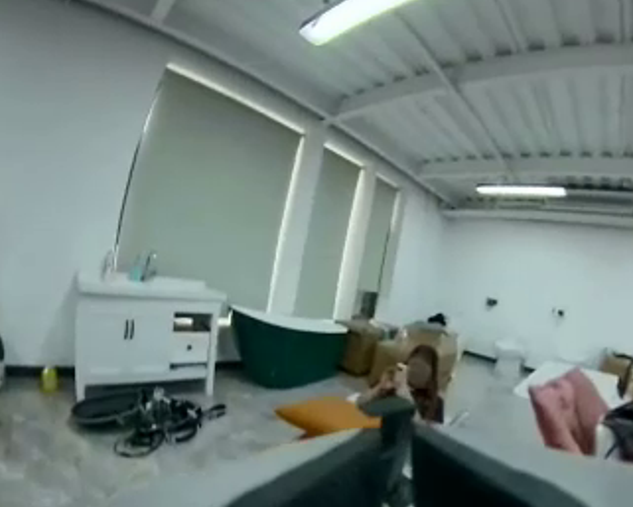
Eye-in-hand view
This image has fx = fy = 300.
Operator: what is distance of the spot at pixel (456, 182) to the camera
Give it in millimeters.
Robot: 4088 mm
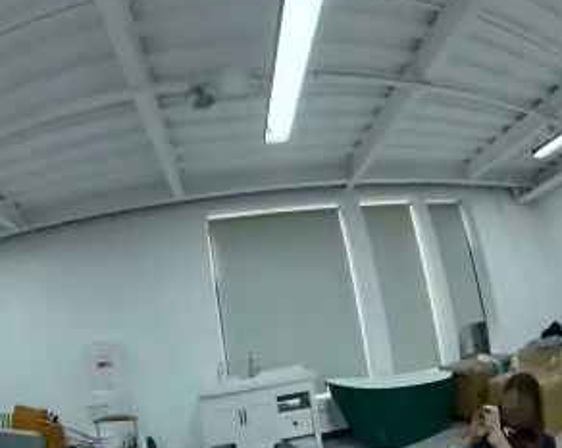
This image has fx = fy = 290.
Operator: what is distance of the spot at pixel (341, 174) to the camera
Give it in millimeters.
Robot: 3196 mm
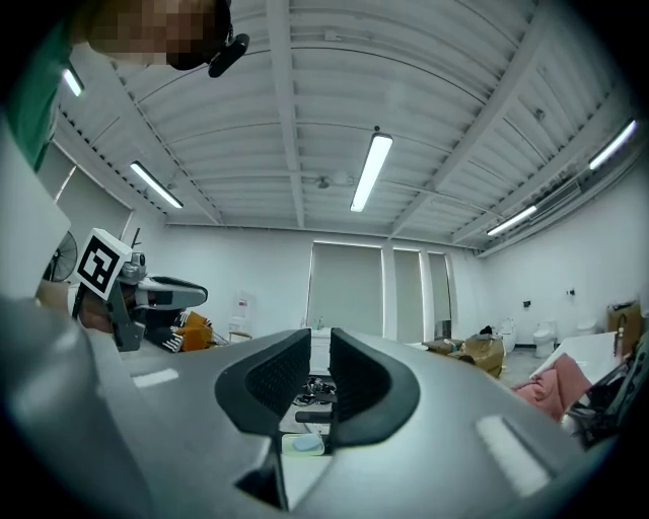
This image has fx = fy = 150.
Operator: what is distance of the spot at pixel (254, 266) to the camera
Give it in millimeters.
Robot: 2848 mm
